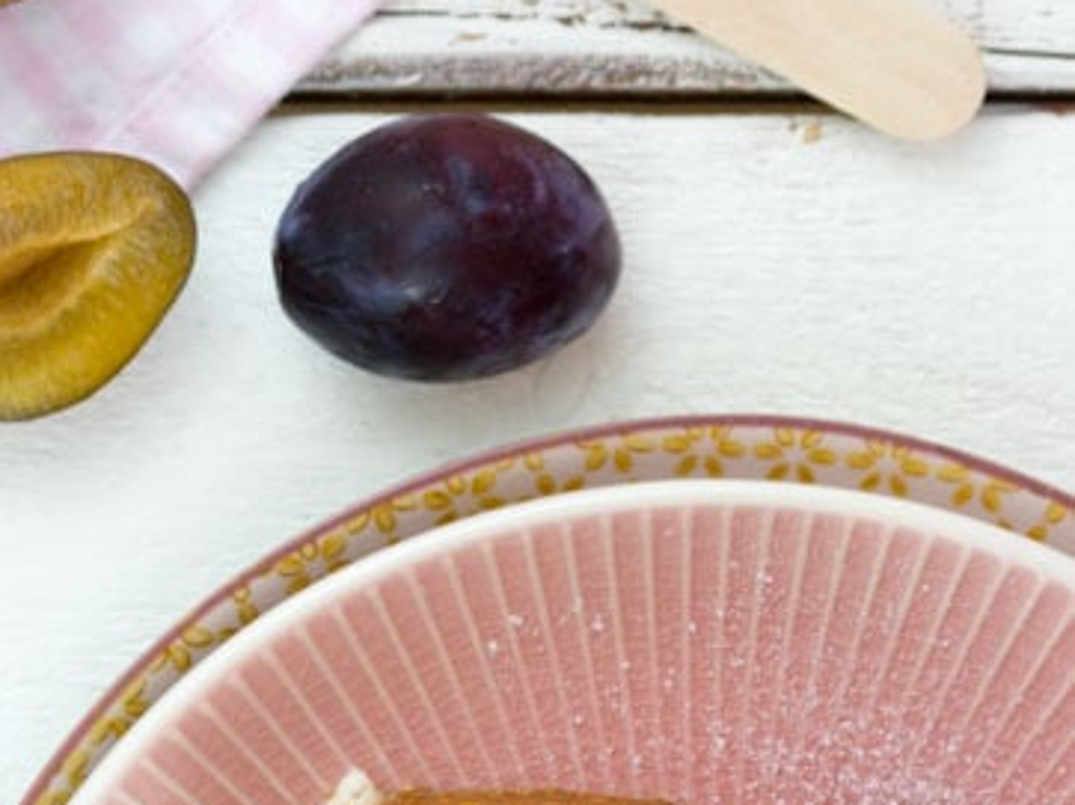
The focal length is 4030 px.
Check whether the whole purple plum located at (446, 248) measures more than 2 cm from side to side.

yes

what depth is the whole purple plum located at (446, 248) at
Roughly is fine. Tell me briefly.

The camera is separated from the whole purple plum located at (446, 248) by 51 cm.

